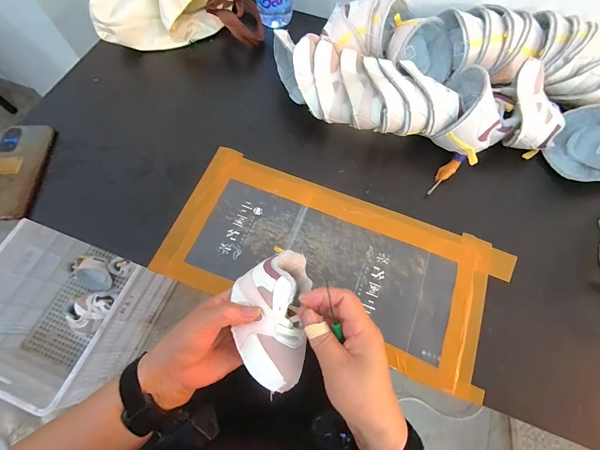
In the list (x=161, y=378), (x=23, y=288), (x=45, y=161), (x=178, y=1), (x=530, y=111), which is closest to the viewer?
(x=161, y=378)

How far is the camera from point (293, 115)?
0.525m

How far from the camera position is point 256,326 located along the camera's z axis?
0.934 feet

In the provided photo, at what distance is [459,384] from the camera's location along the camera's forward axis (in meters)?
0.340

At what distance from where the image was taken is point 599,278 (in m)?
0.398

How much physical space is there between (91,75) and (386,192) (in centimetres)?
56.3

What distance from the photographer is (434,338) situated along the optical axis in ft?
1.187

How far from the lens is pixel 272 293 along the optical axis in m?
0.289

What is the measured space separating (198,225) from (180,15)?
404 millimetres

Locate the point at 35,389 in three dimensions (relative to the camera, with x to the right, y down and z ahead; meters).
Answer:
(-0.725, 0.451, 0.783)

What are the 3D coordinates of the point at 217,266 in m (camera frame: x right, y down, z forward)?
(-0.113, 0.057, 0.389)

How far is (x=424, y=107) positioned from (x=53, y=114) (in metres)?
0.628

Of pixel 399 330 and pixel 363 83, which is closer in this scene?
pixel 399 330

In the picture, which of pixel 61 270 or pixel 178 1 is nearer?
pixel 178 1

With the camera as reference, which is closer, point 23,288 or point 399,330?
point 399,330

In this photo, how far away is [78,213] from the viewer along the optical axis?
0.437 meters

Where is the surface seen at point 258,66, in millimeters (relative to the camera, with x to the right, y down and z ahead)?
(-84, -321, 577)

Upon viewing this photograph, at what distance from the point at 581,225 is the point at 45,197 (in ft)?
2.644

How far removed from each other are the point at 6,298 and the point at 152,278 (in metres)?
0.443

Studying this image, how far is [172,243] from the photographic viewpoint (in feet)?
1.342

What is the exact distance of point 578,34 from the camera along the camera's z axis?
1.421ft

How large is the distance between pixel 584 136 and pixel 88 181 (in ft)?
2.610

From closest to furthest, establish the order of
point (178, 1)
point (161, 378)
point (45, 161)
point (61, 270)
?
point (161, 378) < point (45, 161) < point (178, 1) < point (61, 270)
